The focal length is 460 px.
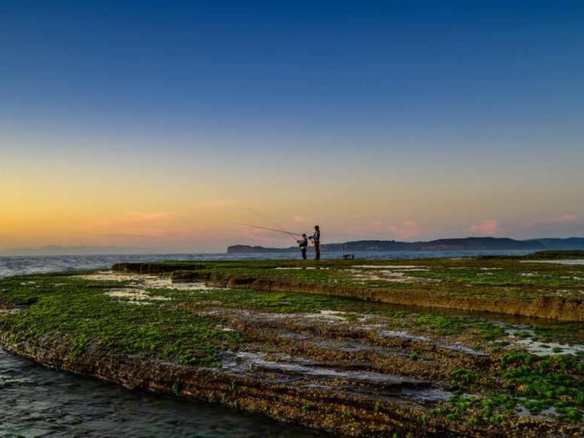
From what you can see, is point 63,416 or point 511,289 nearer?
point 63,416

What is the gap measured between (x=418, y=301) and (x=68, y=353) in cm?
1590

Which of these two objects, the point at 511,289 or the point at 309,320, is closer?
the point at 309,320

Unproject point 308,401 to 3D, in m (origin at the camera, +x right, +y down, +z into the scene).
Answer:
(0.39, 4.30, 10.69)

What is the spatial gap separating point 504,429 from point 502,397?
128cm

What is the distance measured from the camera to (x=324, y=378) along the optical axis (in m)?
11.5

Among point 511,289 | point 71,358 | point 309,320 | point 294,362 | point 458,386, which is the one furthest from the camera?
point 511,289

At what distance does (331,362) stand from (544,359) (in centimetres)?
553

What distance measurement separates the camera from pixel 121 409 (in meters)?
11.6

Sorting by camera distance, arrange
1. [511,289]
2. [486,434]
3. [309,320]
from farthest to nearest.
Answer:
[511,289] → [309,320] → [486,434]

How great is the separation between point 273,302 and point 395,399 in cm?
1383

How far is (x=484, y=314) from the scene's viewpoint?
66.0 ft

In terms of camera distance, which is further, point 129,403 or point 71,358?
point 71,358

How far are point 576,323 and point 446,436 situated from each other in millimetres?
11624

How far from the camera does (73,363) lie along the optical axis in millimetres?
15179

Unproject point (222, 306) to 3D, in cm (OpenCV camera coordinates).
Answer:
(-344, 437, 2258)

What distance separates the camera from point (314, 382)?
11.3 meters

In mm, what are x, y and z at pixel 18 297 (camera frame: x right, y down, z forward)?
(-17726, 5131, 29157)

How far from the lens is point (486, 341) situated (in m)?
14.5

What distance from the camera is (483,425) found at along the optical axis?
8.76 metres

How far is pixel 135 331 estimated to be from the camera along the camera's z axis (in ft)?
55.7

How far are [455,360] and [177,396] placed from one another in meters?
7.61

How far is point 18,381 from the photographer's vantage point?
1390 centimetres
